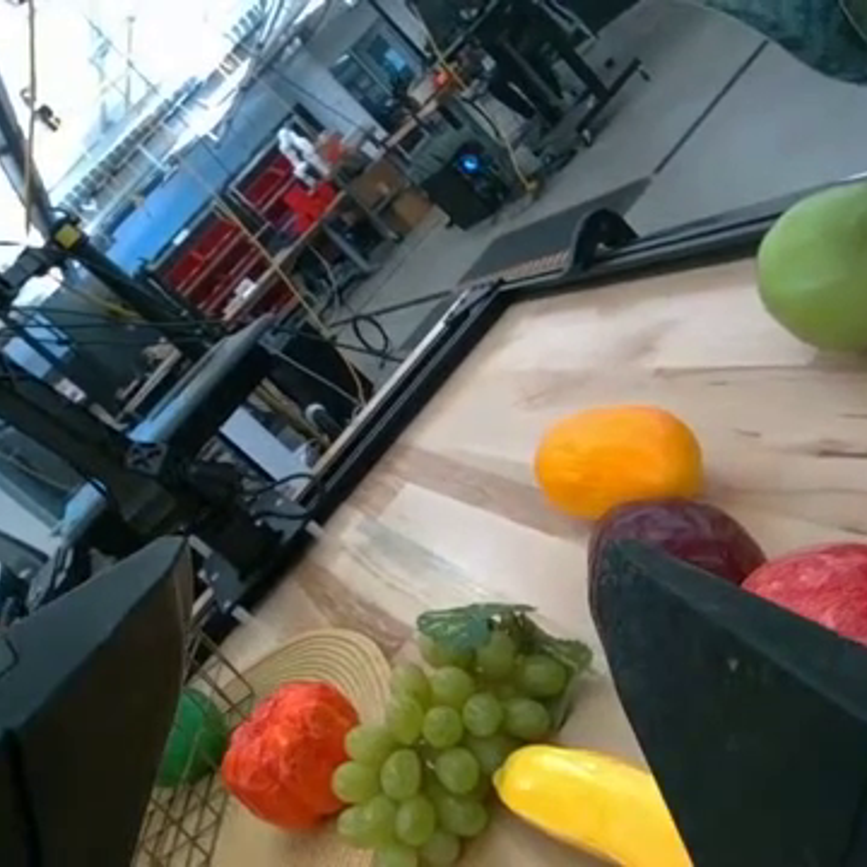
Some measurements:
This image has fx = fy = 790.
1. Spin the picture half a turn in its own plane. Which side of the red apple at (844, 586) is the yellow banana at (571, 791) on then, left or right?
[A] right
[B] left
[A]
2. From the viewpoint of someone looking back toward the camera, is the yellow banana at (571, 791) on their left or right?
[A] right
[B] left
[B]
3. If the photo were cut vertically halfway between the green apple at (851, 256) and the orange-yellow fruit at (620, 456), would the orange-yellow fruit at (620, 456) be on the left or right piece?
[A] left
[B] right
[A]
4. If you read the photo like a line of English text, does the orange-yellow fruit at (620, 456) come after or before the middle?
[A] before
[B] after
[B]
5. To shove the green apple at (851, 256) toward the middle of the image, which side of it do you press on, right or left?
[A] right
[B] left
[A]
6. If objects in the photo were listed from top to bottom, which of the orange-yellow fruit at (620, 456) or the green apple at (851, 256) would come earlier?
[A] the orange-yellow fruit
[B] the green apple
[B]
